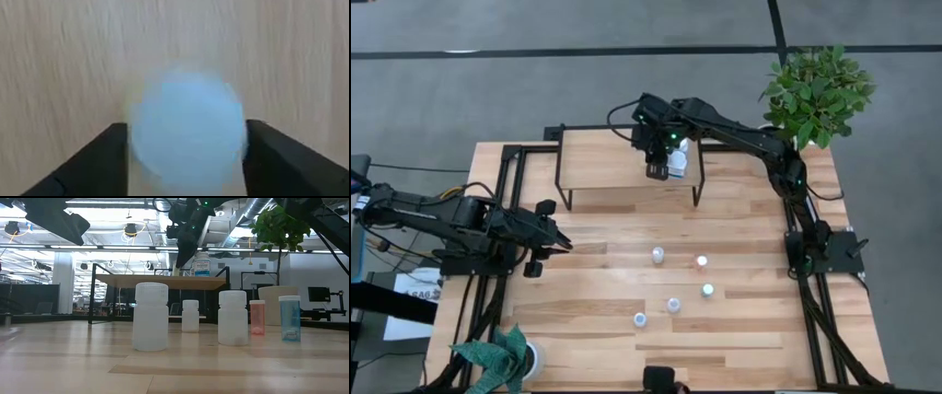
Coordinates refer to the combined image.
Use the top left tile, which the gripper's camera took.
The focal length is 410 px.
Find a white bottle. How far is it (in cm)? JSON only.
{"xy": [189, 133], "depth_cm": 8.8}
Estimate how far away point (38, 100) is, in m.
0.15
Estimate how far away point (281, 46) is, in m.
0.16
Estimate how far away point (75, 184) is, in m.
0.07
